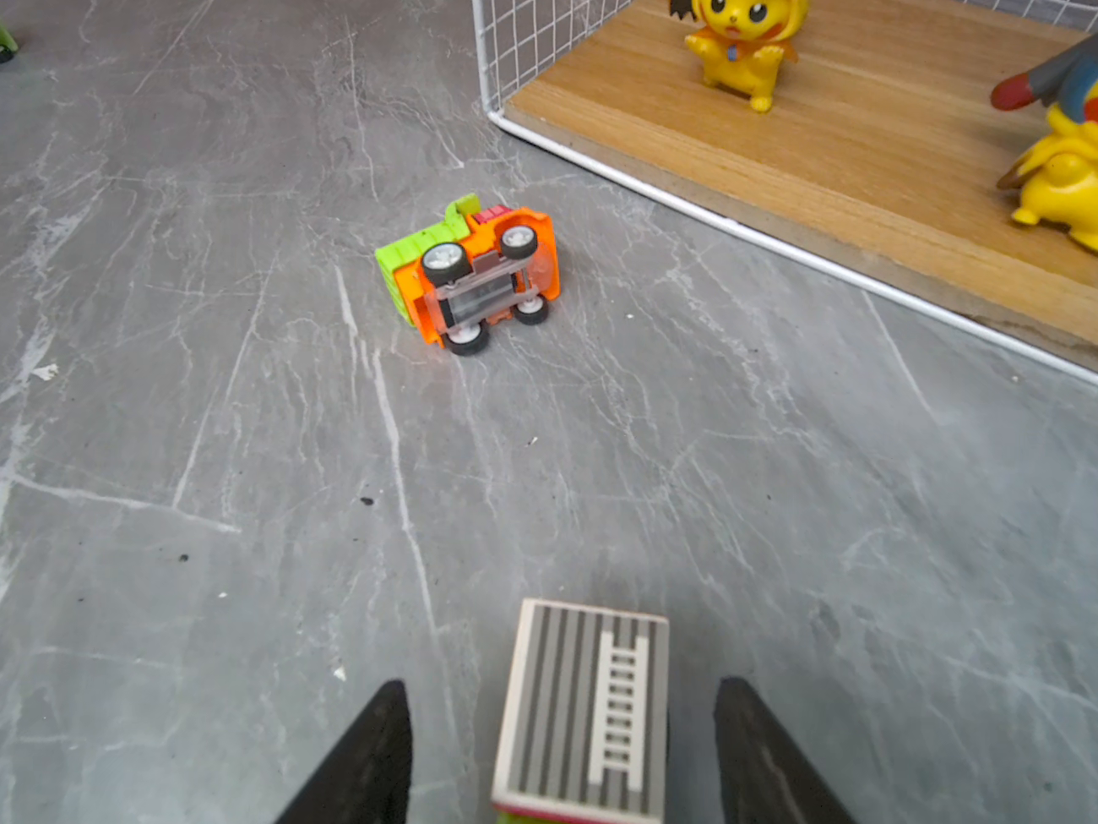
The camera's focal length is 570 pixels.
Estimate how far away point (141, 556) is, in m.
0.144
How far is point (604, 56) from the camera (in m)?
0.252
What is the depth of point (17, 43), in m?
0.296
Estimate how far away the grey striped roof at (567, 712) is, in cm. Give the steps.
Actual size ≈ 2.4 cm
Endpoints: (506, 704), (666, 727)
Size in pixels = √((666 − 506)² + (727 − 704)²) = 162 px
Depth = focal length × actual size / size in pixels = 570 × 2.4 / 162 = 8.4 cm
